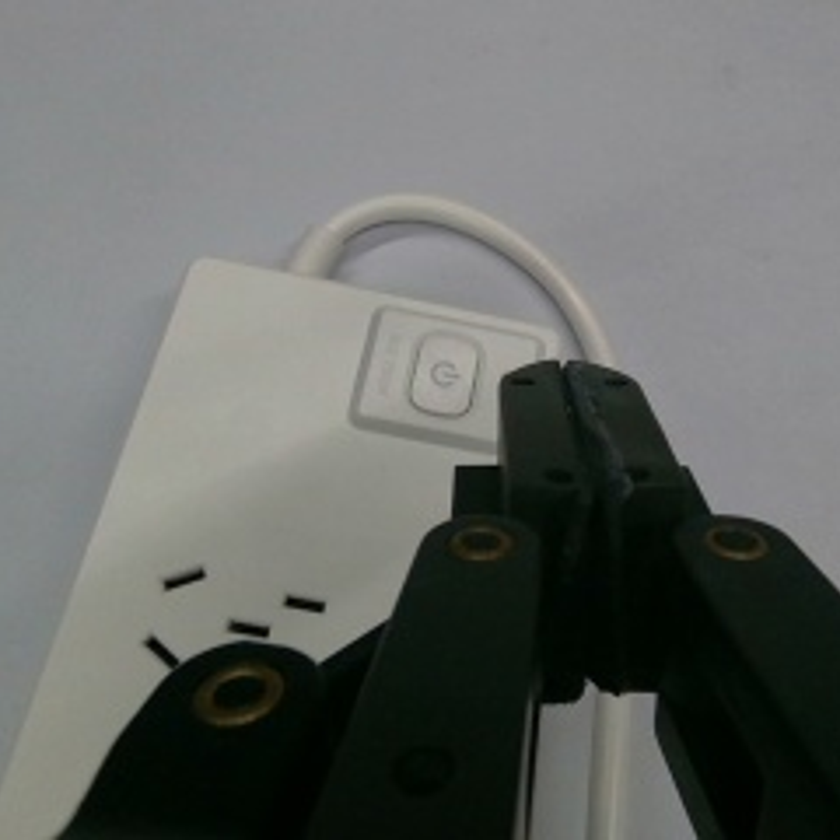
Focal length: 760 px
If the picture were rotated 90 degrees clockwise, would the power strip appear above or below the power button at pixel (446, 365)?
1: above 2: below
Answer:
1
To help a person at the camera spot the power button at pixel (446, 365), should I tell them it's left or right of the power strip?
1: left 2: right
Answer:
2
